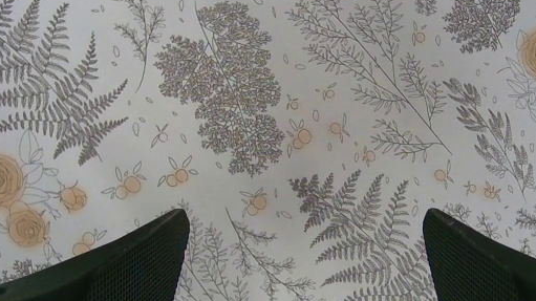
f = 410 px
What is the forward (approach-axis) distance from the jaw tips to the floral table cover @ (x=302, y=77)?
17.0cm along the approach axis.
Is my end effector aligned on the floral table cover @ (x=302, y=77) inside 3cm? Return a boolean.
false
